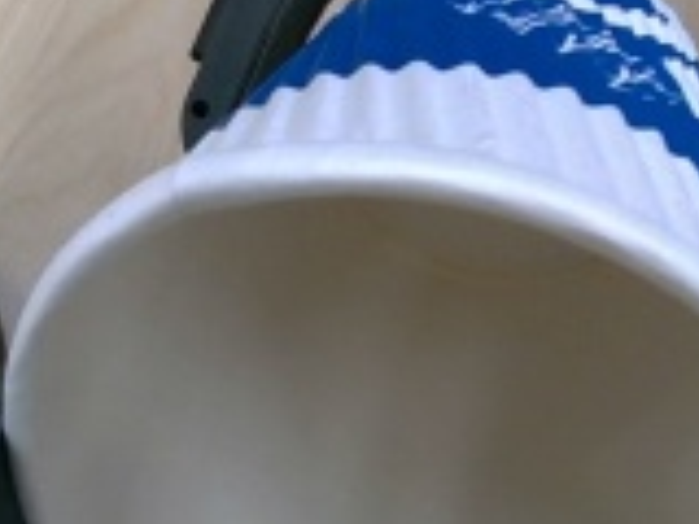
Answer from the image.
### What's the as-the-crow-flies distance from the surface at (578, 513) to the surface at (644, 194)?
4.9 centimetres.

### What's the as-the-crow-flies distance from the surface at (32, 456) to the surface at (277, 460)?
3.2 centimetres.

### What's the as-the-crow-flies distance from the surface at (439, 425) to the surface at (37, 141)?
18.6 centimetres.

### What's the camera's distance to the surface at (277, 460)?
10.6 centimetres.

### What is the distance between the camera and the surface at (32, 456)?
8.2 centimetres.

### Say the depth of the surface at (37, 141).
26.5 centimetres.

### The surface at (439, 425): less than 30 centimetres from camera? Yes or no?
Yes.

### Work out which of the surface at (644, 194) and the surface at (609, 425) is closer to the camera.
The surface at (644, 194).

